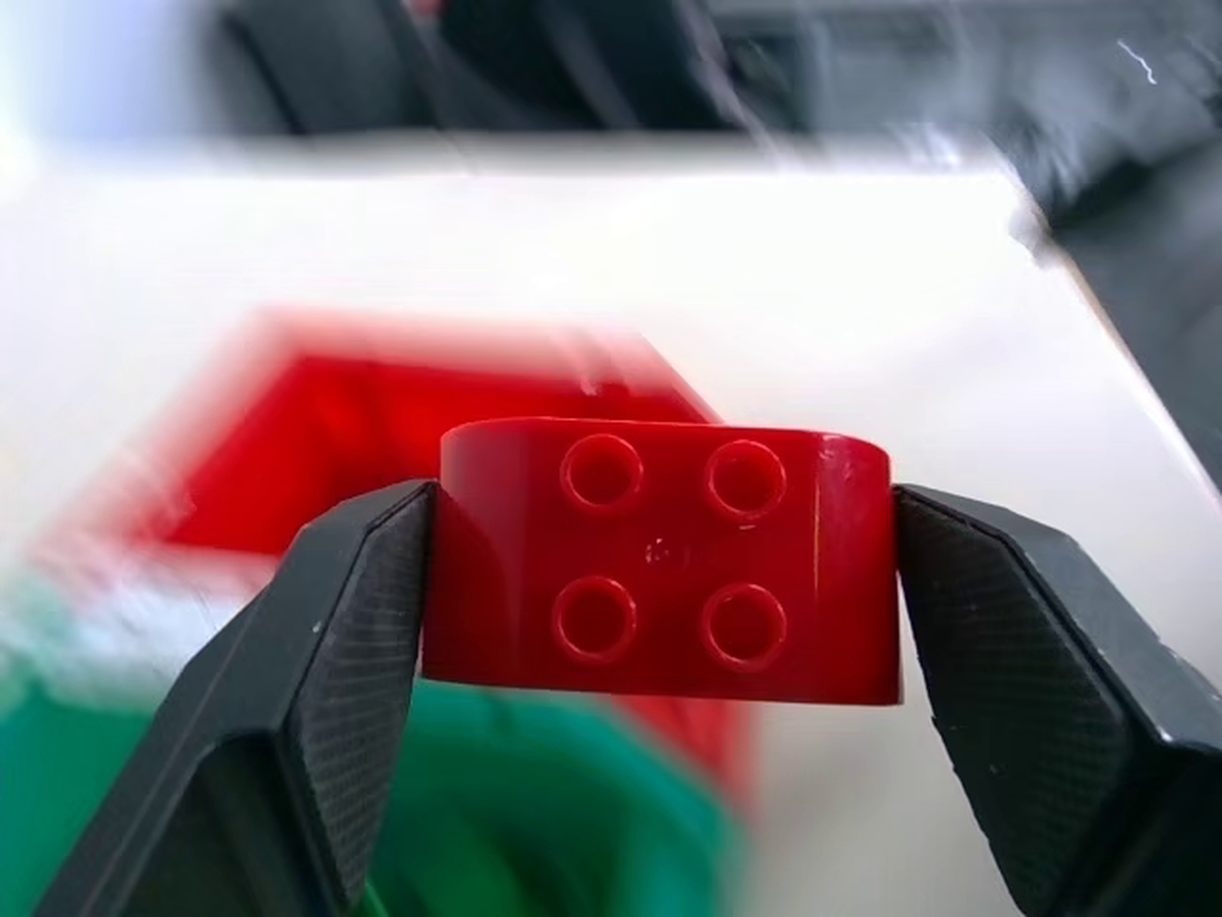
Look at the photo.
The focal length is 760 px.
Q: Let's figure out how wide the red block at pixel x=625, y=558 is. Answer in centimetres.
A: 3.1 centimetres
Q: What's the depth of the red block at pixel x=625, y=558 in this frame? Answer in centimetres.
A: 8.7 centimetres
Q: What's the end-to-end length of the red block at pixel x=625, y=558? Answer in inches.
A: 2.2 inches
